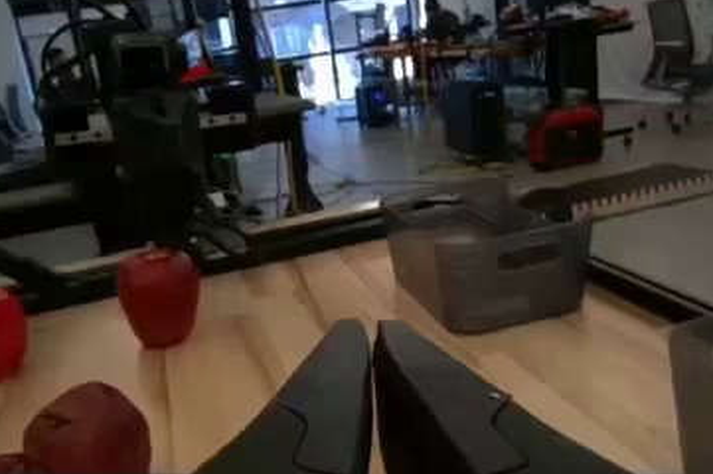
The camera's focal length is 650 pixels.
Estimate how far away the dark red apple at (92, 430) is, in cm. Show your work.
True span ≈ 6.6 cm
Edge pixels: (24, 430), (147, 430)
Span in the image = 147 - 24 = 123 px
Distance = focal length * true span / span in the image = 650 * 6.6 / 123 = 34.9 cm
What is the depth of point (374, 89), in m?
5.38
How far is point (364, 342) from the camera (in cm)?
9.7
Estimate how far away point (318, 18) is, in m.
5.19
